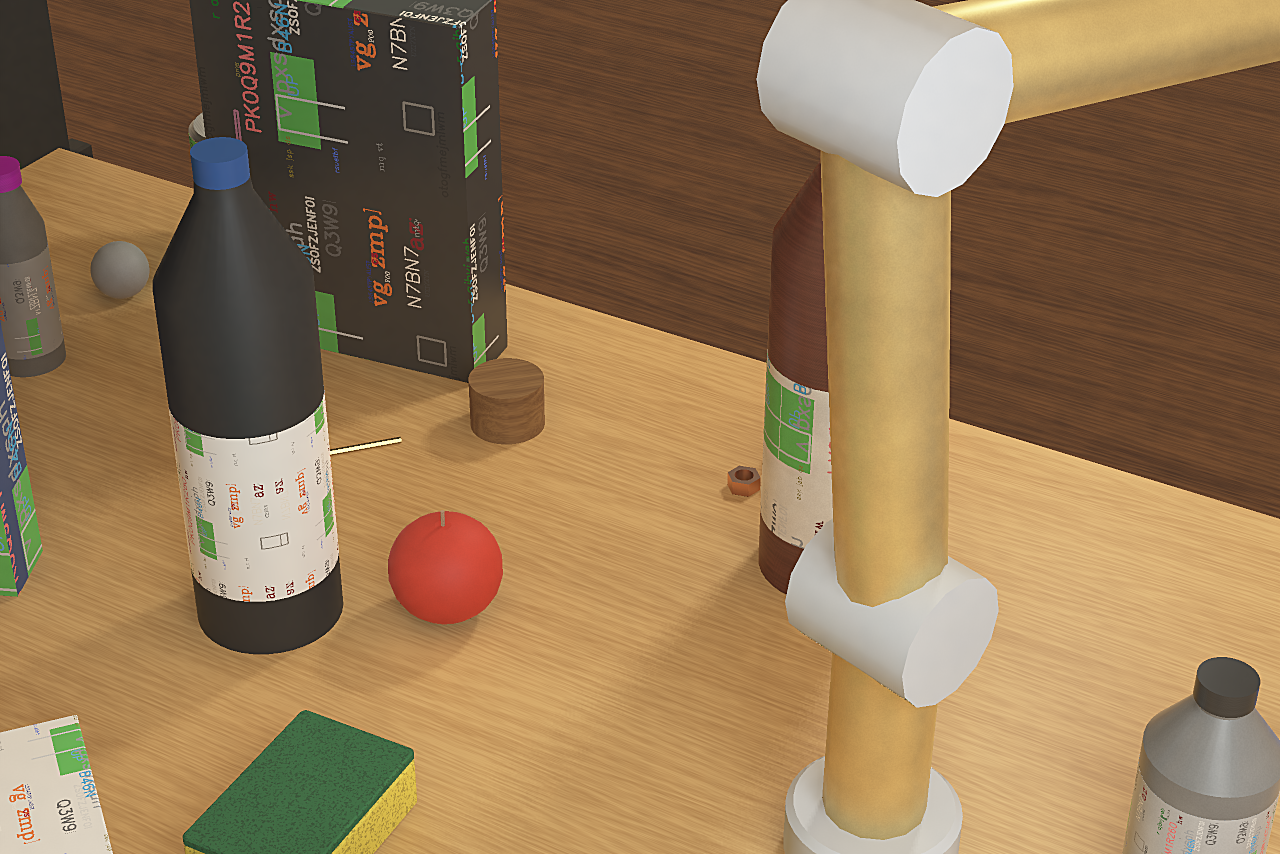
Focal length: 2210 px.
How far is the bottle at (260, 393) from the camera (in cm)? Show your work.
Real size: about 8.7 cm
Edges: (168, 405), (323, 385)
Apparent size = sqrt((323 - 168)^2 + (405 - 385)^2) = 156 px
Distance = focal length * real size / apparent size = 2210 * 8.7 / 156 = 123.2 cm
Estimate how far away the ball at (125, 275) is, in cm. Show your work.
Real size: about 4.2 cm
Edges: (99, 249), (140, 290)
Apparent size = sqrt((140 - 99)^2 + (290 - 249)^2) = 58 px
Distance = focal length * real size / apparent size = 2210 * 4.2 / 58 = 160.0 cm
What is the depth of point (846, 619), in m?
1.060
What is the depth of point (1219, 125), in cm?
390.8
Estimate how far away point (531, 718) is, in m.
1.264
